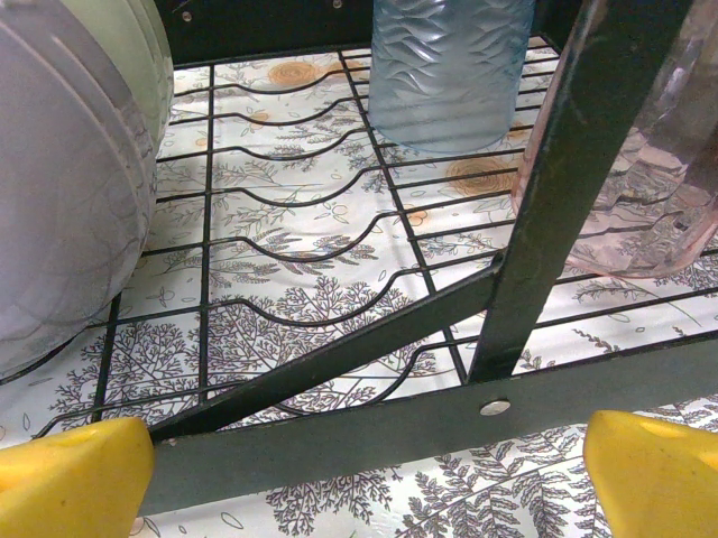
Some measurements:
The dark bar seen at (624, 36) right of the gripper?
Yep
